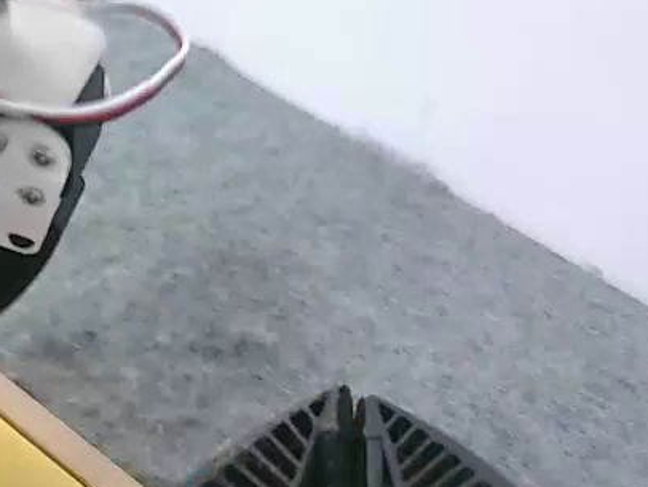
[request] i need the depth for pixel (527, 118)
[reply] 458 millimetres
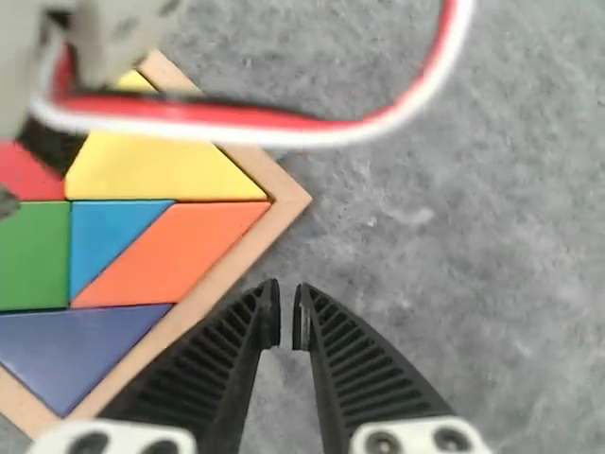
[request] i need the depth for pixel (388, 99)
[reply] 190 millimetres
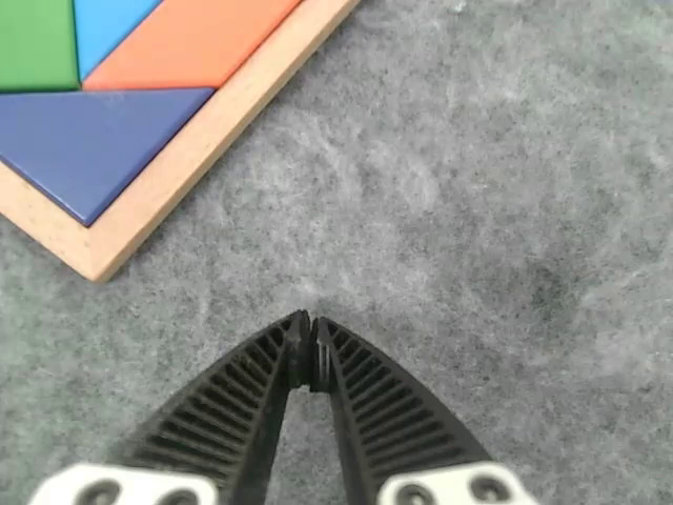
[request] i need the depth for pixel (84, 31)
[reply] 122 millimetres
